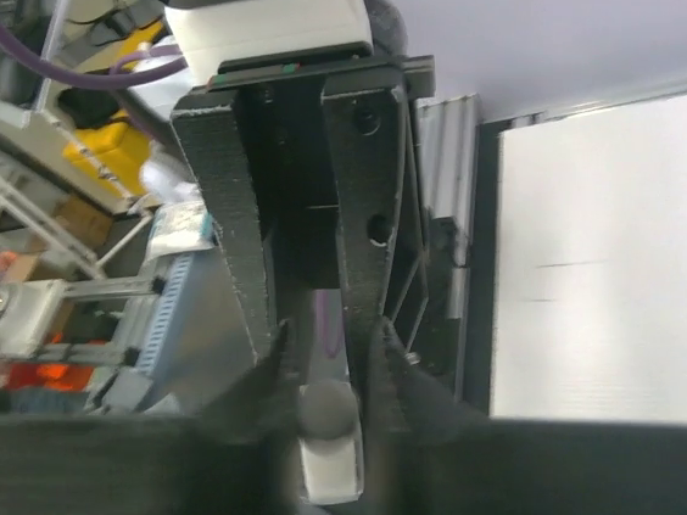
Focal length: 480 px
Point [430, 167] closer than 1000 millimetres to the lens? yes
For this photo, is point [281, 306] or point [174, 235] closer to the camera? point [281, 306]
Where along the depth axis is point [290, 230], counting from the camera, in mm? 167
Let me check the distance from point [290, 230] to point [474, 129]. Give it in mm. 553
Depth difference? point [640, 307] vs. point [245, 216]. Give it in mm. 299
